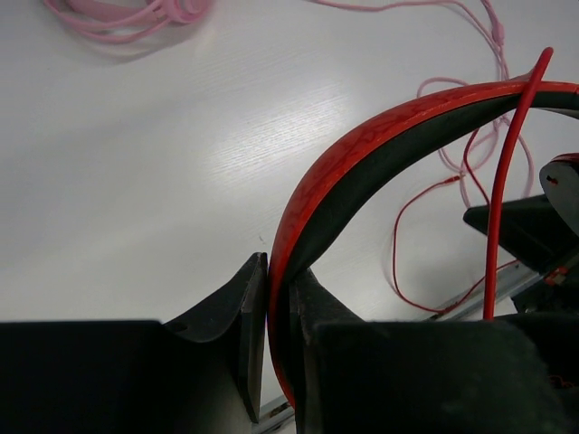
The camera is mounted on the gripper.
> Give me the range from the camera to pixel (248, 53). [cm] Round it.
around 47 centimeters
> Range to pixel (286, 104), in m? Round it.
around 0.48 meters
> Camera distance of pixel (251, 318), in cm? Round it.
around 8 centimeters
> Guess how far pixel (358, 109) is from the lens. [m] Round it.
around 0.50 meters
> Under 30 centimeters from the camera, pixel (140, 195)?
no
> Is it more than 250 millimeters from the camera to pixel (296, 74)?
yes
